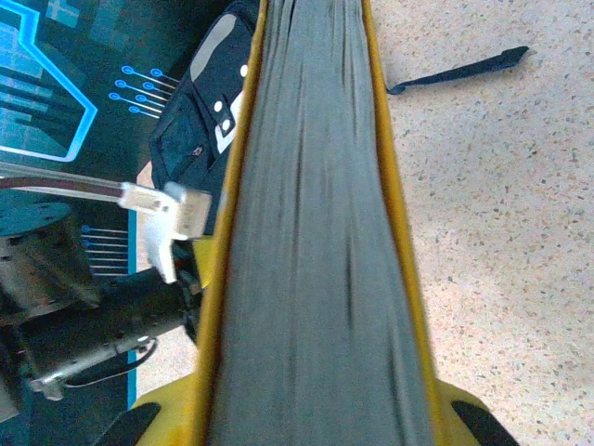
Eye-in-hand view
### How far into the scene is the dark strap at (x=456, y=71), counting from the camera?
around 28.1 cm

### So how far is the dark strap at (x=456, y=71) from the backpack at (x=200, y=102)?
around 34.7 cm

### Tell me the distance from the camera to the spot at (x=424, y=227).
around 29.0 cm

